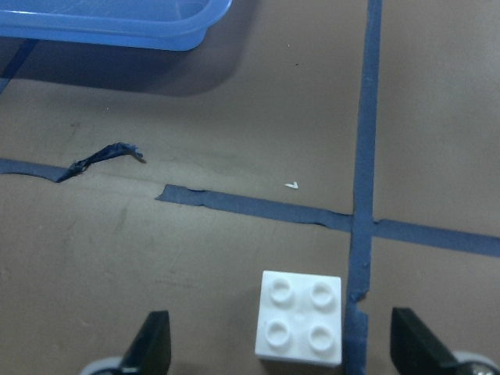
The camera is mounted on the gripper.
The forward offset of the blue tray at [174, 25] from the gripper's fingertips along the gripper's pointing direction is 0.063 m.
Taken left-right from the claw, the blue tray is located 0.057 m left.
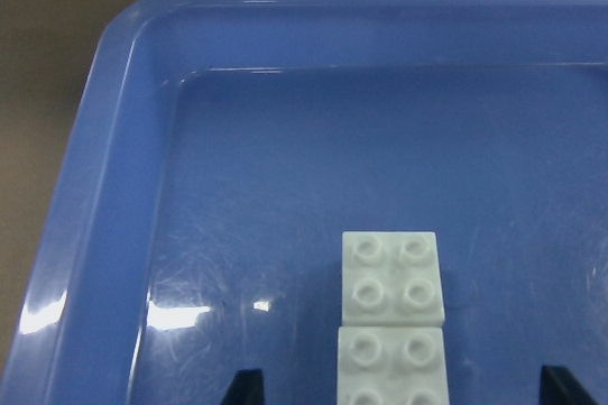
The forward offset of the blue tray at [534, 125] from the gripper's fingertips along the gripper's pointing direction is 0.084 m.
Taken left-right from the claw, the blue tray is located 0.065 m right.
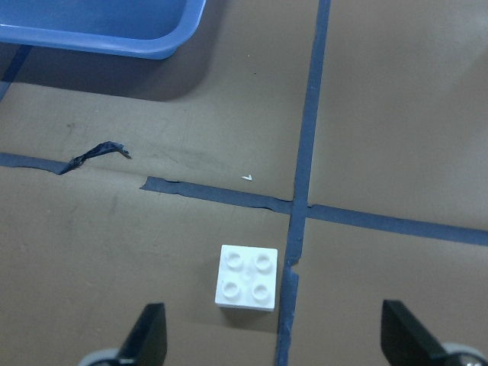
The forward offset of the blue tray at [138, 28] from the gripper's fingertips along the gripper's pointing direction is 0.153 m.
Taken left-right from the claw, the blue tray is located 0.103 m left.
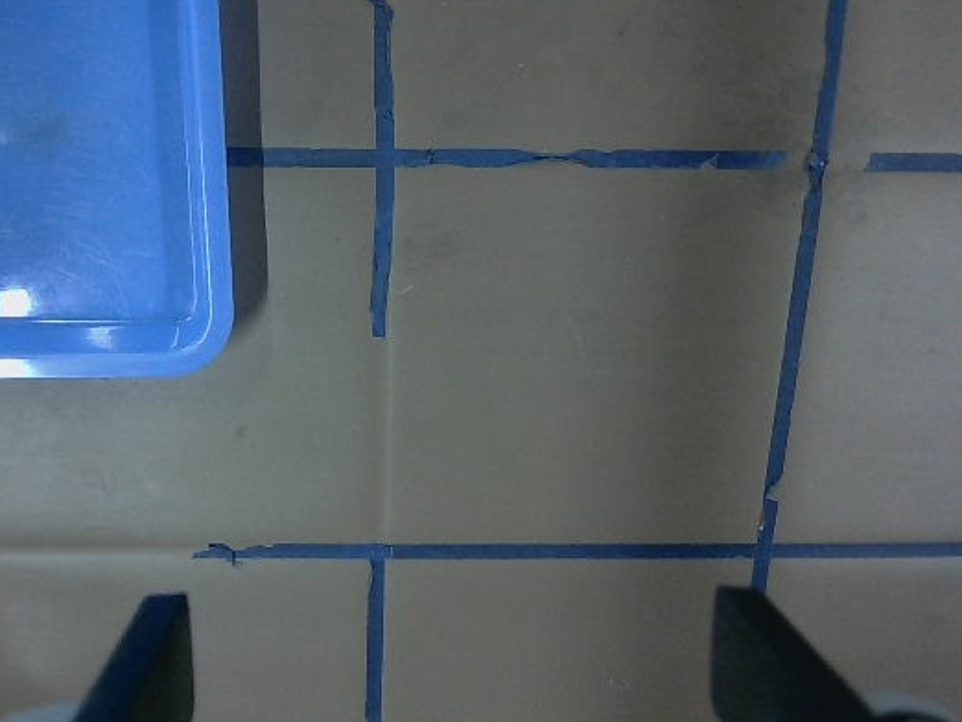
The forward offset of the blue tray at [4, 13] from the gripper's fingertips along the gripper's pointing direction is 0.297 m.
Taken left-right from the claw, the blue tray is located 0.210 m left.
